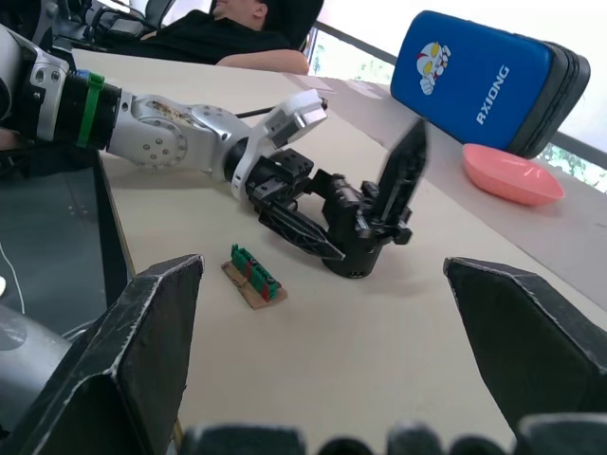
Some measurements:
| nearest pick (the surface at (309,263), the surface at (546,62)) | the surface at (309,263) |
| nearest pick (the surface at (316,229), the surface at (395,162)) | the surface at (395,162) |
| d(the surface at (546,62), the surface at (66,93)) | 25.4 in |
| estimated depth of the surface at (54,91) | 11.0 in |
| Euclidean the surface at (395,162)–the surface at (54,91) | 10.2 in |
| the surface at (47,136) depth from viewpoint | 11.5 in |
